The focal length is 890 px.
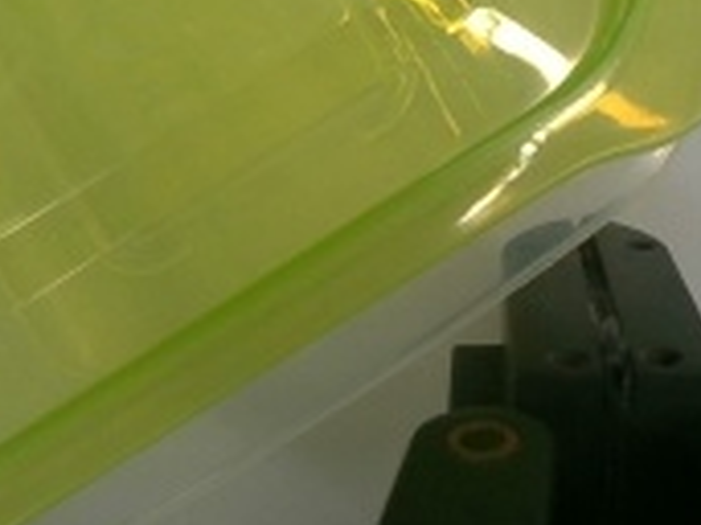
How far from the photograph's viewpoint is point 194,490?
0.123m

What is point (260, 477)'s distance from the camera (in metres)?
0.120

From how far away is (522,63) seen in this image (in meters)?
0.127

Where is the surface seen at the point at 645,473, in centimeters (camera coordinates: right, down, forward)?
(2.6, 1.8, 7.5)

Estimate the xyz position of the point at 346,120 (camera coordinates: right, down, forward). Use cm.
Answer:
(0.0, -2.1, 13.1)

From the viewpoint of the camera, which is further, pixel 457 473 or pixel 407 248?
pixel 407 248

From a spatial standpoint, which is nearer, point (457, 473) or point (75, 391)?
point (457, 473)

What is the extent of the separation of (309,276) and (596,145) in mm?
42

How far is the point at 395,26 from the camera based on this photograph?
131 millimetres

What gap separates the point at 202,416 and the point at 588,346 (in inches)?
2.50

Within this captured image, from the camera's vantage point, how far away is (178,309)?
0.133 meters

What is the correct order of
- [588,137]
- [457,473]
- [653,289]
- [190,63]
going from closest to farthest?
[457,473], [653,289], [588,137], [190,63]

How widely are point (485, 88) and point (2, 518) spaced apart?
0.278ft

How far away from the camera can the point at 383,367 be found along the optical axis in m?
0.121

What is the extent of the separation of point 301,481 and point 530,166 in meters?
0.051

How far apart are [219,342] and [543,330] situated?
0.171ft

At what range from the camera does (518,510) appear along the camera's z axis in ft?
0.205

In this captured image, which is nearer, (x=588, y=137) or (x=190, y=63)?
(x=588, y=137)

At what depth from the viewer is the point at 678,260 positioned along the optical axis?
0.407 feet

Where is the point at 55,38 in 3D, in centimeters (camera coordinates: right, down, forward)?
(-4.3, -3.3, 14.0)

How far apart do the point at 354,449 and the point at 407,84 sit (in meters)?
0.052

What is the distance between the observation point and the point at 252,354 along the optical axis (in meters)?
0.119

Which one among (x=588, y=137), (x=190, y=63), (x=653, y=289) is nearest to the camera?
(x=653, y=289)
